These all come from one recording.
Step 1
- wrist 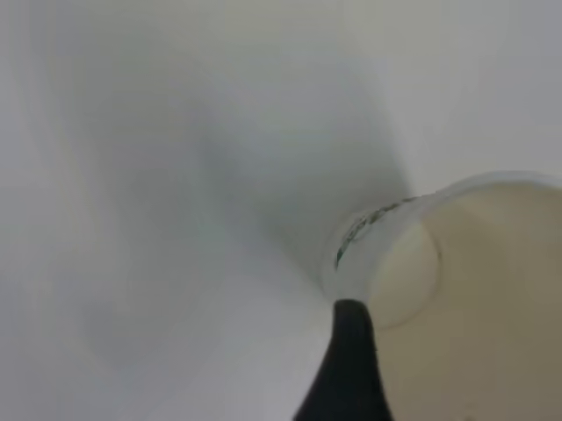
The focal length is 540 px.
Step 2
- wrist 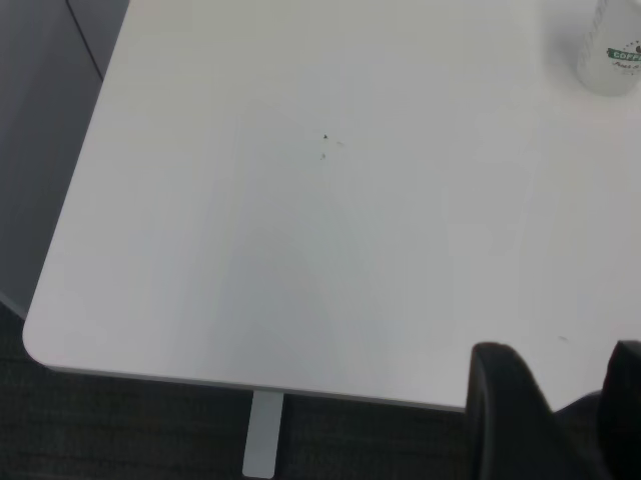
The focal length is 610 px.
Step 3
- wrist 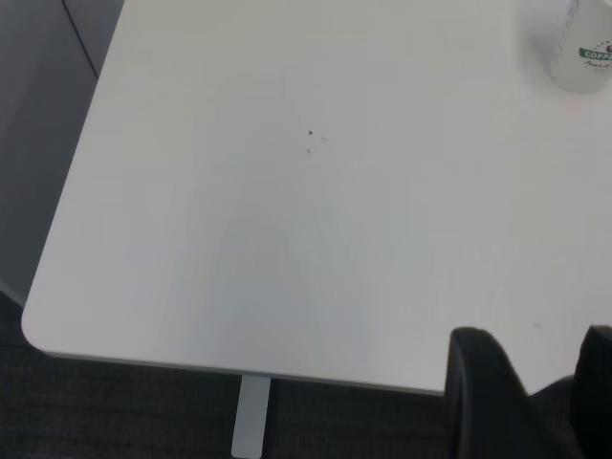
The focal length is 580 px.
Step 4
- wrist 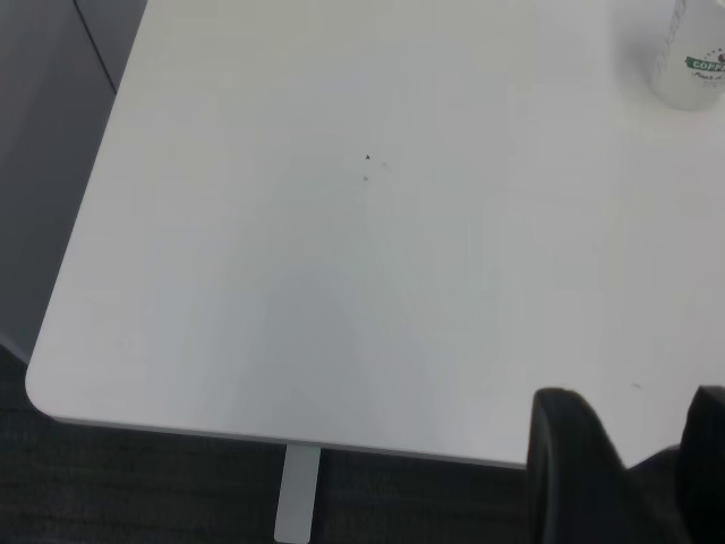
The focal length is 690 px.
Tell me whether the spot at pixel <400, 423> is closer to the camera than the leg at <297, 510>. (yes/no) yes
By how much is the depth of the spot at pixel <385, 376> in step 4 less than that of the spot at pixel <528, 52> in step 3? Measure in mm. 120
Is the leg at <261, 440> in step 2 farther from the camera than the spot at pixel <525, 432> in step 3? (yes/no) yes
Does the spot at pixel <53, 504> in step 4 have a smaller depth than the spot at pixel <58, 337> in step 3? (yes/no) no
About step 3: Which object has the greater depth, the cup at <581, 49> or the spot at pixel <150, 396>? spot at pixel <150, 396>
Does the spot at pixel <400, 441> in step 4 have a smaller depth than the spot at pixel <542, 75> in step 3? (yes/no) yes
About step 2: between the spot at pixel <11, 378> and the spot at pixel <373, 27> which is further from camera spot at pixel <11, 378>
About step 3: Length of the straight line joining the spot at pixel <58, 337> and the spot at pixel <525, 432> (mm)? 464
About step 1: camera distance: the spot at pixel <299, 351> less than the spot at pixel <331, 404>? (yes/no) no
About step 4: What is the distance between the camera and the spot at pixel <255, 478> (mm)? 1280
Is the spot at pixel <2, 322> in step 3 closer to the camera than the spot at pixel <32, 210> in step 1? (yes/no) no
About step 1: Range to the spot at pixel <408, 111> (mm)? 279
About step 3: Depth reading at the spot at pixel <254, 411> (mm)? 1244
